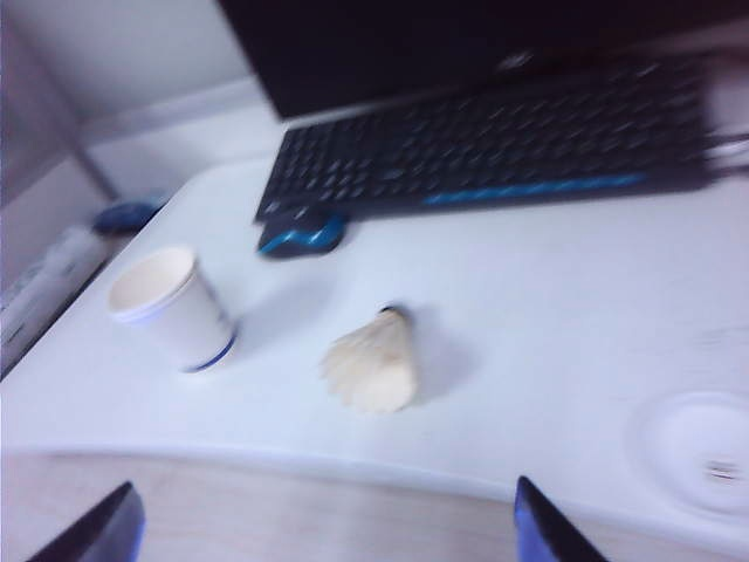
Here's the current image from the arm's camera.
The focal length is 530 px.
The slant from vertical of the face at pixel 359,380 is 68°.
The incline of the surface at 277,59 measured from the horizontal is 89°.
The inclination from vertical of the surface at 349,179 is 72°.
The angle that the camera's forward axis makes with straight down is 53°.
